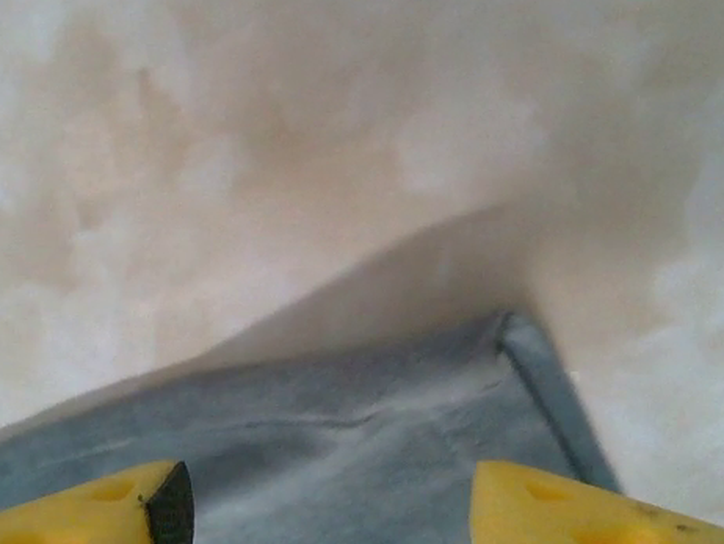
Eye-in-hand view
Check whether the distance from the camera to the spot at pixel <450, 518> exceeds 30 cm. True or false?

false

Quick one: depth of the spot at pixel <632, 127>? Use cm.

11.2

Camera distance of the spot at pixel <472, 350>? Use cm.

13.0

30 cm: is the spot at pixel <50, 82> farther than that from the camera? True or false?

false

What's the as-the-crow-flies distance from the spot at pixel <472, 350> to the spot at pixel <85, 257>? Use cm.

9.4

